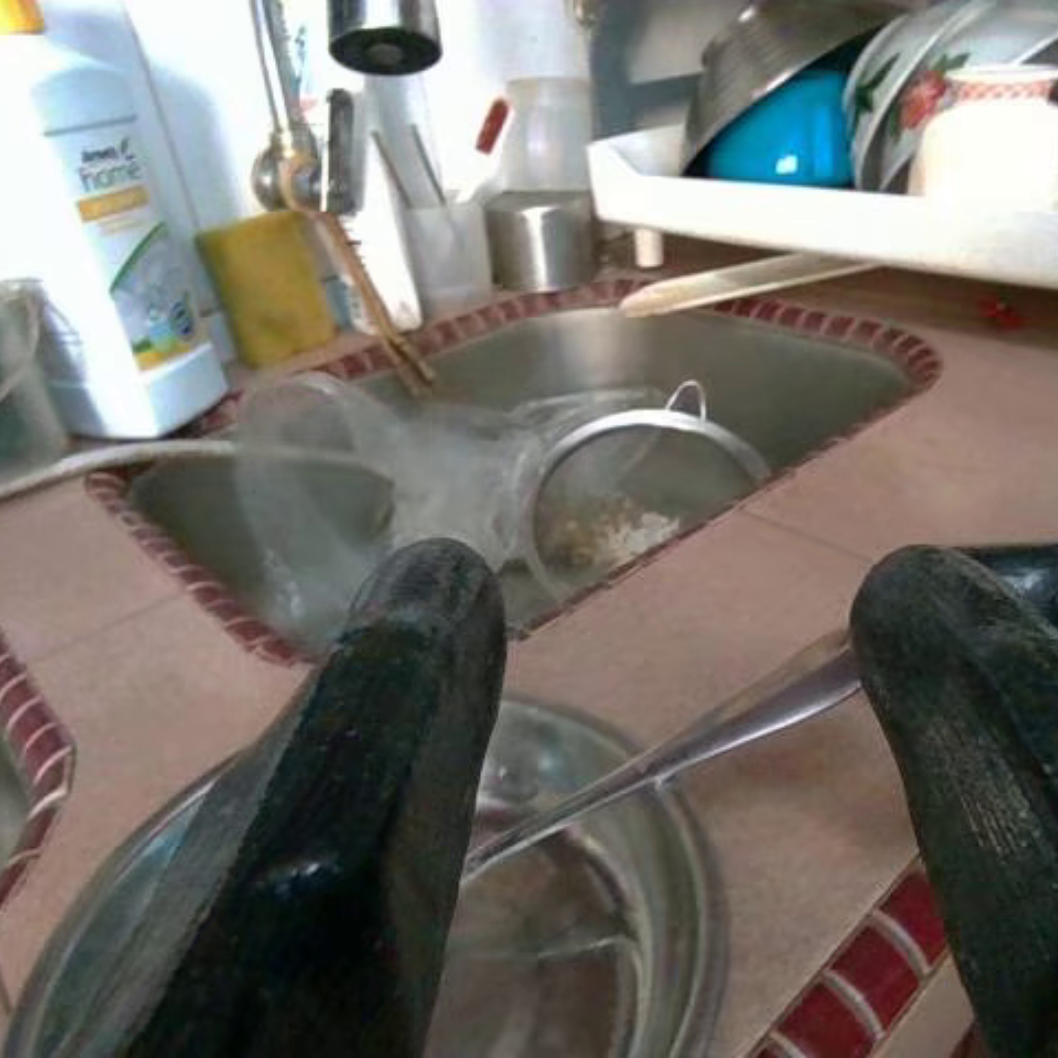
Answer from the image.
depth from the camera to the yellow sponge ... 576 mm.
